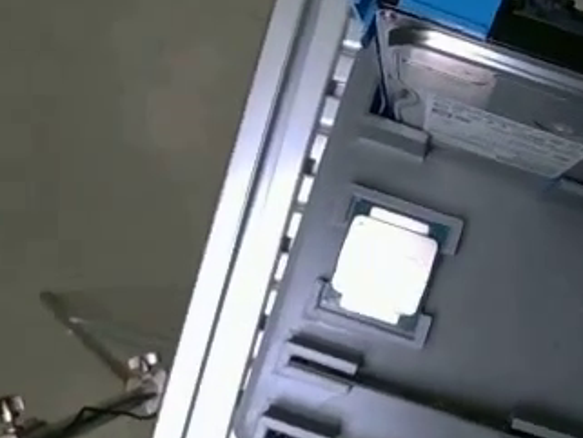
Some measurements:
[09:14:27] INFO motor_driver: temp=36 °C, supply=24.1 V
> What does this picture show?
It shows a close view from above of a grey tray holding what looks like a computer processor, beside a silver metal rail.
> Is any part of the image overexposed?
Yes, the top of the chip and parts of the metal rail are washed out to white.
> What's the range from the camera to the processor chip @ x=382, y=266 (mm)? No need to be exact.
327
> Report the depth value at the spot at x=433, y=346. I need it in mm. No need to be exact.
332
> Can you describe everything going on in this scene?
A grey plastic tray with moulded holders sits at an angle, and a bright, squarish chip that looks like a computer processor rests in one of them. A long silver metal rail runs along the tray's left side, with a plain brownish-grey surface beyond it. Metal parts with a thin dark wire show at the lower left, and a shiny metal-edged compartment with a printed label and something blue is at the top right.
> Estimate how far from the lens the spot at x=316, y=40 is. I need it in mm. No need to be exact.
366
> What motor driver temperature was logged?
36 °C
